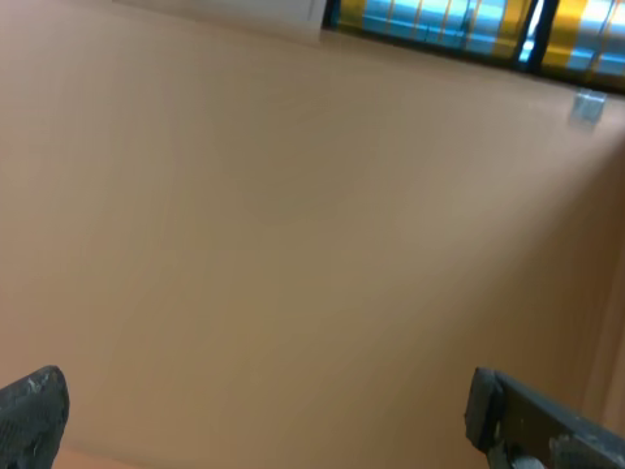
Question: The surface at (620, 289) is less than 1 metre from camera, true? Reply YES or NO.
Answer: YES

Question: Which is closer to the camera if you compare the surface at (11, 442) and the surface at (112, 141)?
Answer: the surface at (11, 442)

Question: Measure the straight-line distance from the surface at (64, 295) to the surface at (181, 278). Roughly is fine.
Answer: around 0.20 metres

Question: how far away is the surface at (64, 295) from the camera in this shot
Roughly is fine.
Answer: around 0.67 metres

